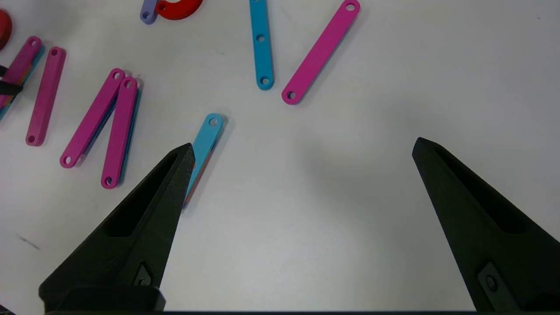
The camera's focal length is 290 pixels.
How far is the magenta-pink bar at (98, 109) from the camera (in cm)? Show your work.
Real size ≈ 12.9 cm
Edges: (65, 167), (122, 70)
Size in the image = √((122 − 65)² + (167 − 70)²) = 113 px
Distance = focal length × real size ÷ size in the image = 290 × 12.9 ÷ 113 = 33.1 cm
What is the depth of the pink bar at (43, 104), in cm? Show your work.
Real size ≈ 12.7 cm
Edges: (33, 145), (59, 47)
Size in the image = √((59 − 33)² + (145 − 47)²) = 101 px
Distance = focal length × real size ÷ size in the image = 290 × 12.7 ÷ 101 = 36.5 cm
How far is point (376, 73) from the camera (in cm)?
29.3
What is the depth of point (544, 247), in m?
0.073
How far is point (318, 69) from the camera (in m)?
0.290
